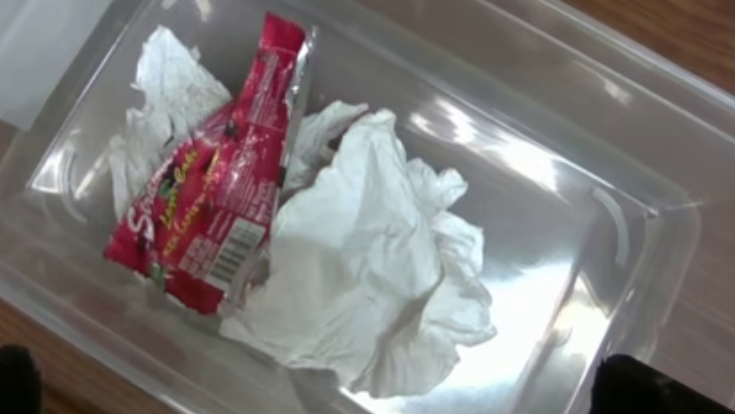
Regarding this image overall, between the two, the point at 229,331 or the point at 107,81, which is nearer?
the point at 229,331

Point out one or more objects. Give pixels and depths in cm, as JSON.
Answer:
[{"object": "napkin", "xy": [368, 261], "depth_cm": 26.8}]

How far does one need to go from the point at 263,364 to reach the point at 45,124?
16.0 centimetres

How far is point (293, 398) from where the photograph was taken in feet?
0.939

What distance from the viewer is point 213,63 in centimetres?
29.3

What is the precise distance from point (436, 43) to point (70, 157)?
0.192 meters

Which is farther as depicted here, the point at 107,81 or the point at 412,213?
the point at 107,81

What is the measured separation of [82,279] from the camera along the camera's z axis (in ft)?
0.934

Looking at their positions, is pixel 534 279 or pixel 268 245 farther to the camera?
pixel 534 279

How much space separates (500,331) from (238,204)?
144mm

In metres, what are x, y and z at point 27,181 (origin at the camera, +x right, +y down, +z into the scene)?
(-0.171, -0.013, 0.277)

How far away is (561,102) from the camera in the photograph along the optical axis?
10.72 inches

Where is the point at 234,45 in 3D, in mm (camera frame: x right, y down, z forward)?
(-70, -85, 297)

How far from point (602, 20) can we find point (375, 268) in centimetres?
18.9

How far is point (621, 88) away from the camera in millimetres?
229

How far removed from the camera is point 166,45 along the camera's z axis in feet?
0.897

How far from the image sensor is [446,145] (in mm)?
304

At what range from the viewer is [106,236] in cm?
28.3
